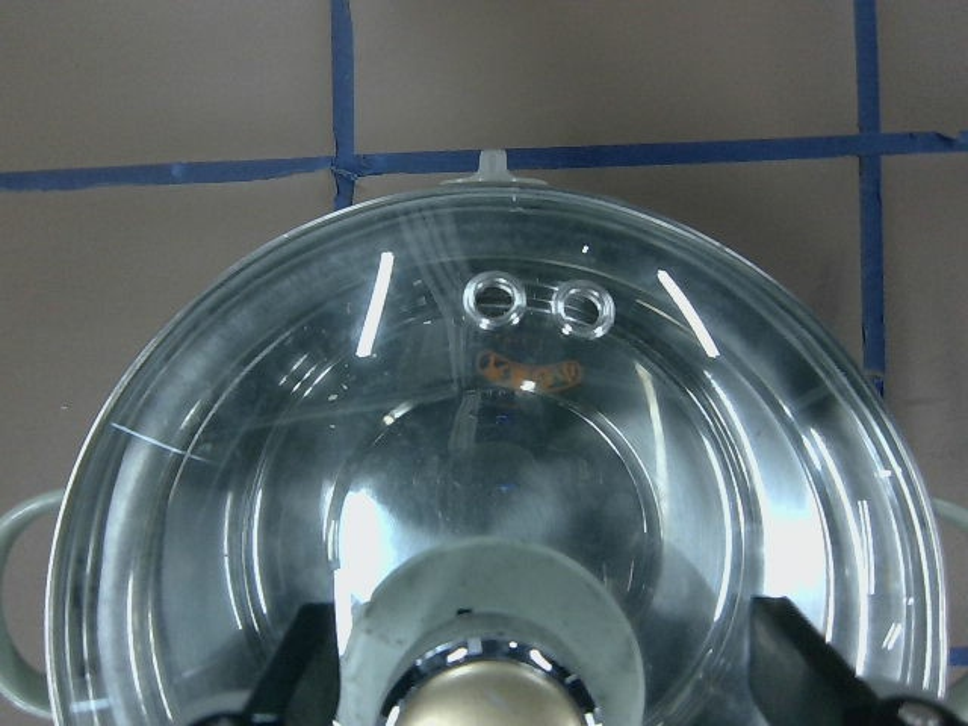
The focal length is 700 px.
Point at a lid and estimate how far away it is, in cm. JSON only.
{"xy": [731, 430], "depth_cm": 24.4}
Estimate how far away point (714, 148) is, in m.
0.320
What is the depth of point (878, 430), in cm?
18.7
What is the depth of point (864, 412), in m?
0.187
